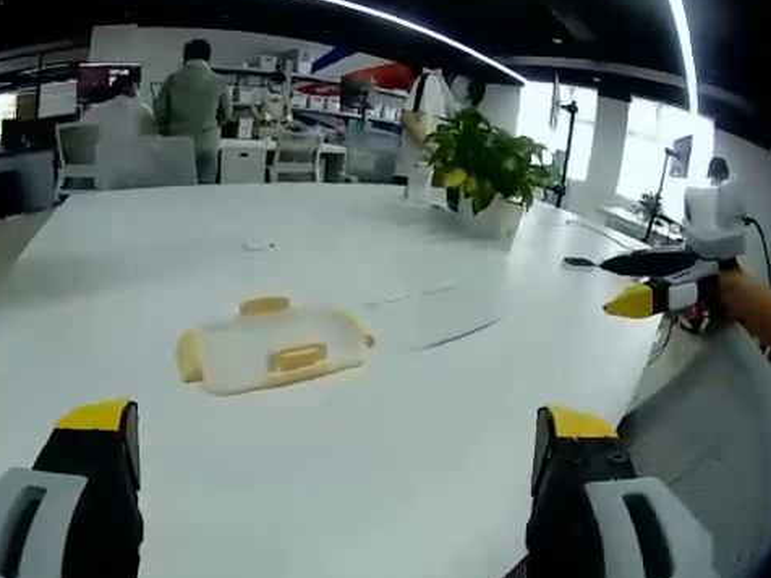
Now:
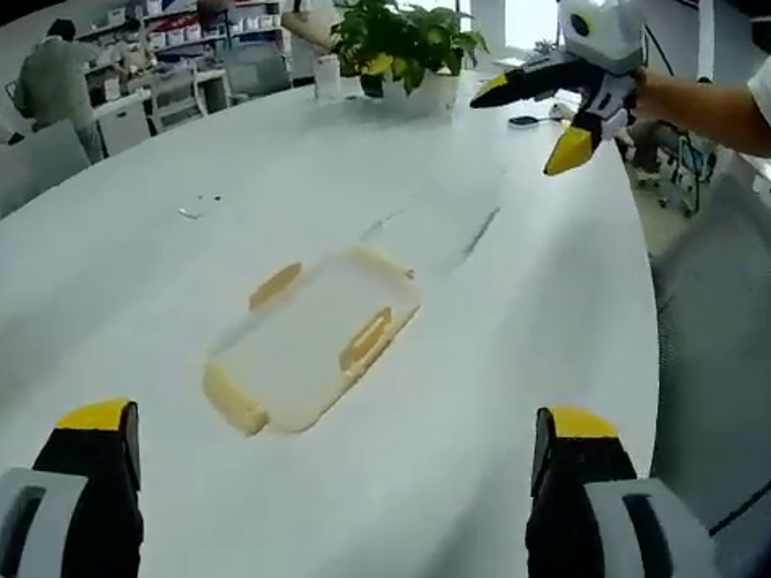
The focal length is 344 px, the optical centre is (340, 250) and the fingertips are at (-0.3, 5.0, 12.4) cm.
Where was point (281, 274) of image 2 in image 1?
[269, 300]
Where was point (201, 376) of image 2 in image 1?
[179, 336]
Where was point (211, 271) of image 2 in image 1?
[236, 285]
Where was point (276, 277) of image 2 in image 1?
[264, 300]
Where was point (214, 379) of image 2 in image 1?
[186, 340]
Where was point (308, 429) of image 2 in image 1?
[225, 396]
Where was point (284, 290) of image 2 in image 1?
[271, 313]
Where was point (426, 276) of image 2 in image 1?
[385, 348]
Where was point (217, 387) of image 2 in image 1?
[185, 345]
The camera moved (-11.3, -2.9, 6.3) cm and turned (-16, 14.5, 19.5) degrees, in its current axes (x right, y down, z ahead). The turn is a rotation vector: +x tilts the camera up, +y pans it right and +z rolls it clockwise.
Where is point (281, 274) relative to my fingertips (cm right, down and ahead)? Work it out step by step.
Same point in image 1: (269, 300)
Lens distortion: small
Without the rotation = (269, 300) rotated by (16, -14.5, -19.5) degrees = (180, 243)
Parallax in x = 180 - 281 = -101 px
Pixels from centre = 180 - 340 = -160 px
Depth = (focal length × move right - pixels from centre × move ahead) / parallax = (344 × (-11.3) - (-160) × 6.3) / (-101) = (-3887.2 - (-1008)) / (-101) = -2879.2 / (-101) = 28.5 cm
Right of the camera = (x - centre x) × depth / focal length = (281 - 340) × 28.5 / 344 = -4.9 cm
Down from the camera = (y - centre y) × depth / focal length = (274 - 250) × 28.5 / 344 = 2.0 cm
From the fingertips = (right, down, depth) - fingertips = (-4.9, 2.0, 28.5) - (-0.3, 5.0, 12.4) = (-4.6, -3.0, 16.1) cm
Would closing now pinch that exact spot? no
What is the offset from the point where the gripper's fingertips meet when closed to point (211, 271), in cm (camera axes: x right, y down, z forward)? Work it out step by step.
Same point in image 1: (236, 285)
Lens distortion: small
Without the rotation = (236, 285) rotated by (16, -14.5, -19.5) degrees = (136, 241)
Parallax in x = 136 - 211 = -75 px
Pixels from centre = 136 - 340 = -204 px
Depth = (focal length × move right - pixels from centre × move ahead) / parallax = (344 × (-11.3) - (-204) × 6.3) / (-75) = (-3887.2 - (-1285.2)) / (-75) = -2602 / (-75) = 34.7 cm
Right of the camera ≈ -13.8 cm
Down from the camera ≈ 2.2 cm
From the fingertips = (right, down, depth) - fingertips = (-13.8, 2.2, 34.7) - (-0.3, 5.0, 12.4) = (-13.5, -2.8, 22.3) cm
Would closing now pinch that exact spot? no
